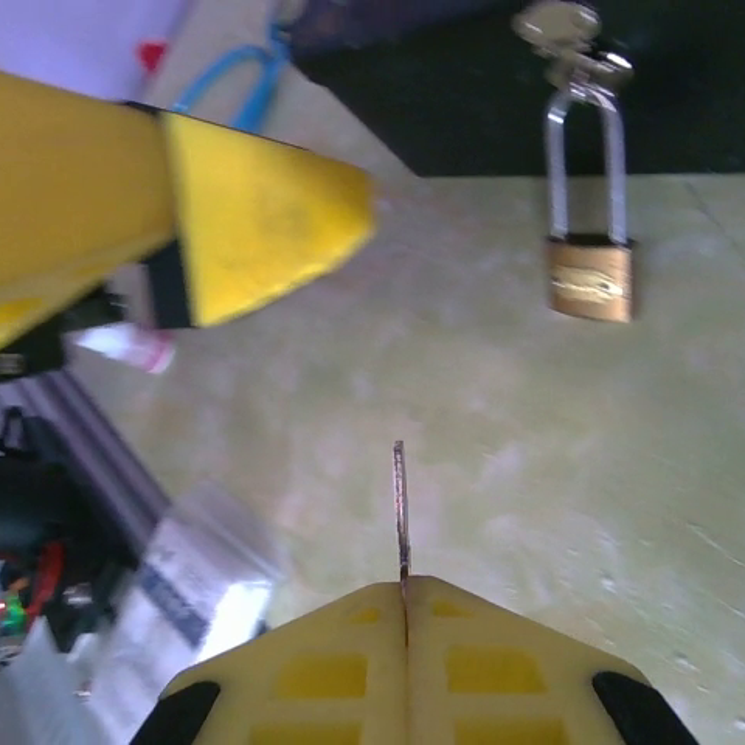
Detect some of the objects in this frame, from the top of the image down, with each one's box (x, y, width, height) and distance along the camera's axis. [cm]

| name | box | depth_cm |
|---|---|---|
| blue scissors | [171, 3, 118, 130] | 41.3 |
| red object | [137, 42, 31, 32] | 63.1 |
| brass padlock | [546, 81, 87, 242] | 19.5 |
| clear plastic bag | [88, 484, 196, 259] | 25.4 |

